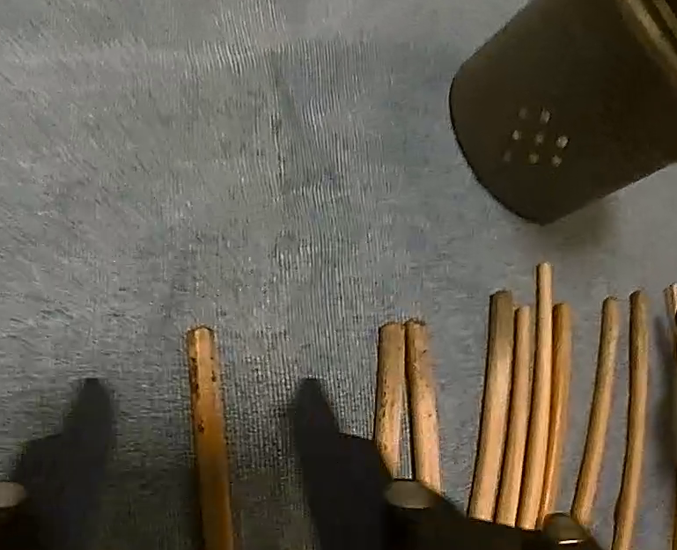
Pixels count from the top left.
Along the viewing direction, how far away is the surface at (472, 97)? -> 20.1 centimetres
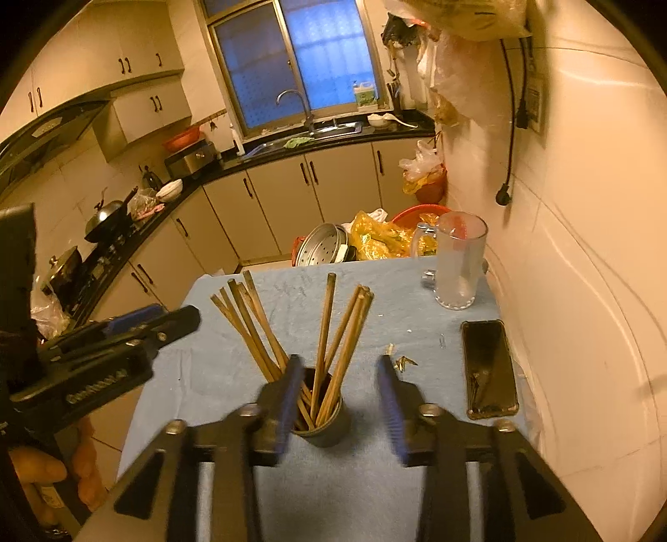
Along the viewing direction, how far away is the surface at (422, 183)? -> 104.2 centimetres
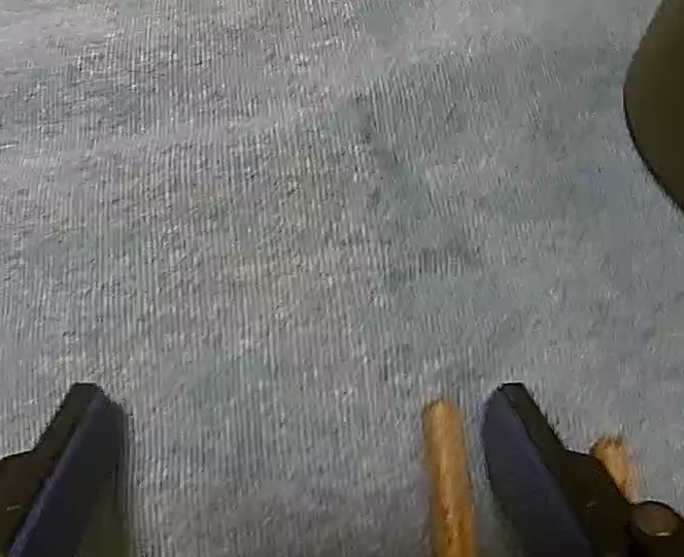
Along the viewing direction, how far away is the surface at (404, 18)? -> 16.6 centimetres
